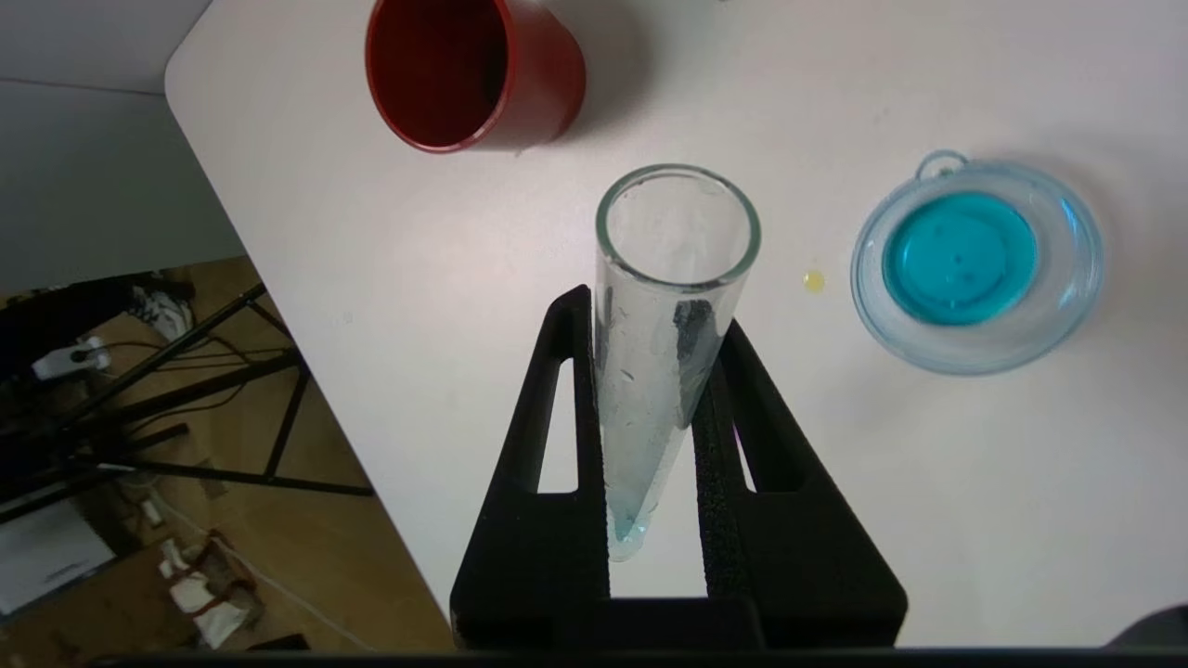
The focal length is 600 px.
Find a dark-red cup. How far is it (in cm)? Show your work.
Pixel: (476, 66)
Opposite edges: (368, 76), (585, 76)
Span in the image = 585 - 368 = 217 px
True span ~ 11.2 cm
Depth = focal length * true span / span in the image = 600 * 11.2 / 217 = 31.0 cm
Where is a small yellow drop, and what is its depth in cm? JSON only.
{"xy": [814, 279], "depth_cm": 30.9}
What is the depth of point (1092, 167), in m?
0.252
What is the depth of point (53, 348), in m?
1.500
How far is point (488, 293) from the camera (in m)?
0.394
